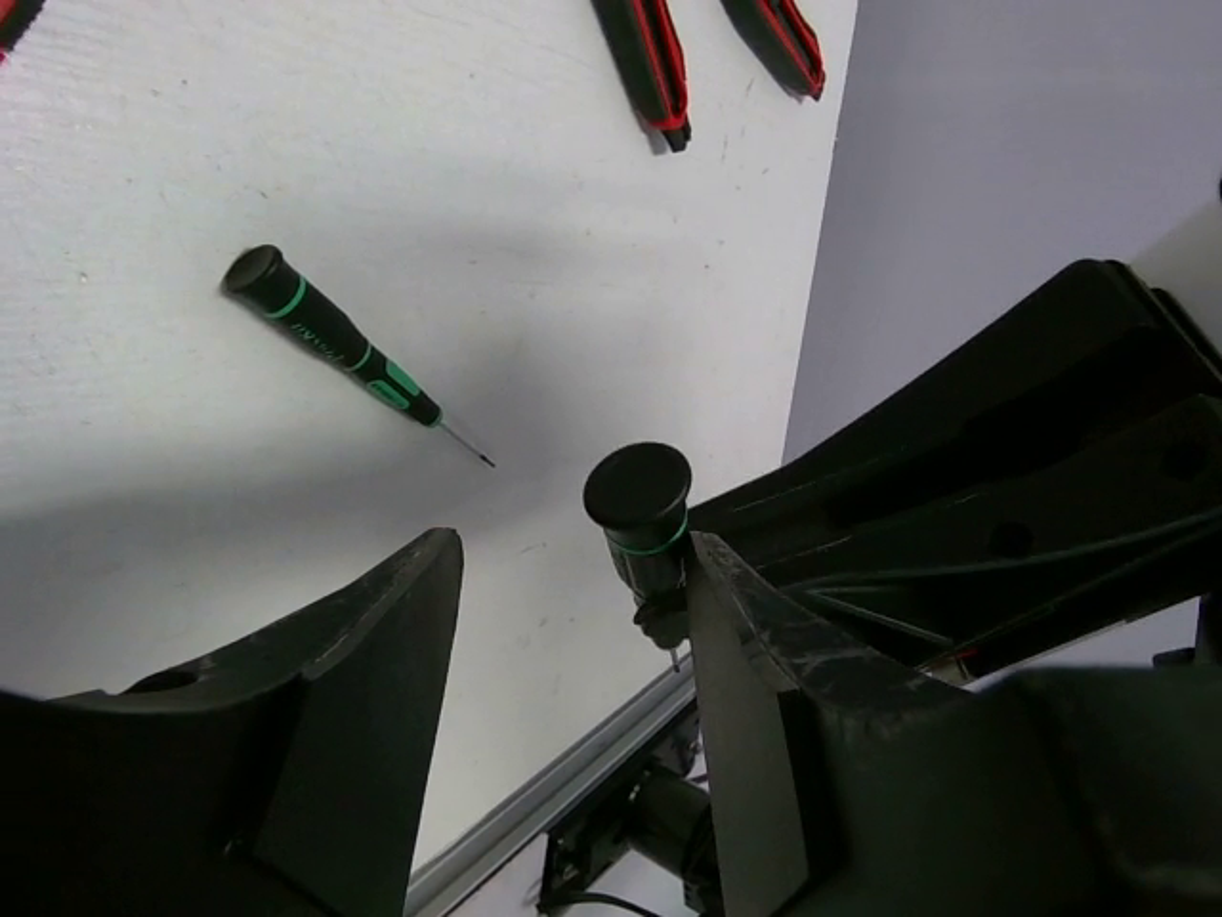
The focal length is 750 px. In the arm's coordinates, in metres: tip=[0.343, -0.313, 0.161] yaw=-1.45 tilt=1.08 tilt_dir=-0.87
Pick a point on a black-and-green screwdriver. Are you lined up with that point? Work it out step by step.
Black-and-green screwdriver: pixel (260, 277)
Spot straight below the gripper: (179, 426)
Gap right in the picture ≈ 0.024 m
Gap up in the picture ≈ 0.041 m
Picture right, in the arm's axes = (cos(yaw), sin(yaw)) = (cos(-1.45), sin(-1.45)) = (0.121, -0.993)
Picture up, in the arm's axes = (-sin(yaw), cos(yaw)) = (0.993, 0.121)
Move = gap right × picture right + gap up × picture up = 0.024 × (0.121, -0.993) + 0.041 × (0.993, 0.121) = (0.044, -0.019) m
Goal = tip + move = (0.343, -0.313) + (0.044, -0.019) = (0.387, -0.332) m
Distance to move = √(0.044² + (-0.019)²) = 0.048 m
Lined up (within 0.02 m)? 0.048 ≥ 0.02, so no
